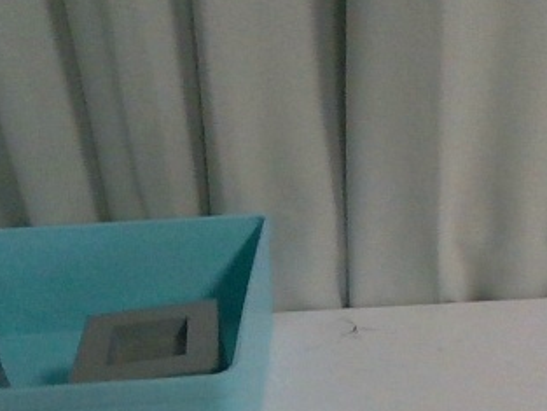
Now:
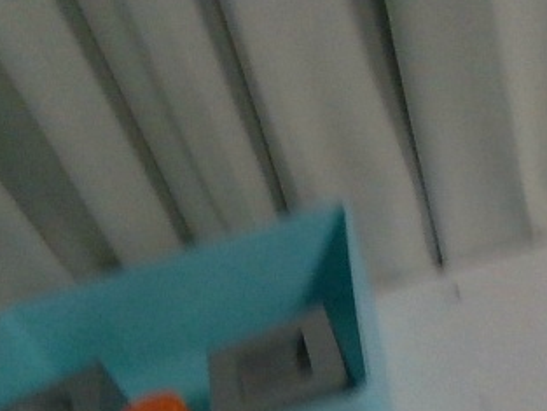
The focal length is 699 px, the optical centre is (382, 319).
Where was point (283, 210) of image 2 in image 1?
[206, 213]
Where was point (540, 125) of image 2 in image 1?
[466, 193]
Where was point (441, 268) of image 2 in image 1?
[345, 307]
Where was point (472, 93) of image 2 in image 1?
[409, 145]
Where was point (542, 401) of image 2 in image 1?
out of view
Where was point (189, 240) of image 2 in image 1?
[106, 215]
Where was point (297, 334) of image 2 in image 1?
[183, 319]
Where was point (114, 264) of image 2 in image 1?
[24, 226]
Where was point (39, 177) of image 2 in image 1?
out of view
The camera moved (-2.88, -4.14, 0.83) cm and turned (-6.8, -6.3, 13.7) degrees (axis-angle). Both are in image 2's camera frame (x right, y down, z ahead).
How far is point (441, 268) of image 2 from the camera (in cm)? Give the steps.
Match in image 1: (345, 307)
Lens distortion: small
Corrected for the turn = (345, 307) rotated by (6.8, 6.3, -13.7) degrees = (410, 224)
Parallax in y = 224 - 268 = -44 px
Pixels from centre = 224 - 319 = -95 px
Depth = (focal length * move down - pixels from centre * move ahead) / parallax = (699 * (-4.14) - (-95) * 0.83) / (-44) = (-2893.86 - (-78.85)) / (-44) = -2815.01 / (-44) = 64.0 cm
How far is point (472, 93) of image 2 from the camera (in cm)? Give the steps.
Match in image 1: (409, 145)
Lens distortion: small
Corrected for the turn = (409, 145) rotated by (6.8, 6.3, -13.7) degrees = (434, 42)
Parallax in y = 42 - 93 = -51 px
Pixels from centre = 42 - 319 = -277 px
Depth = (focal length * move down - pixels from centre * move ahead) / parallax = (699 * (-4.14) - (-277) * 0.83) / (-51) = (-2893.86 - (-229.91)) / (-51) = -2663.95 / (-51) = 52.2 cm
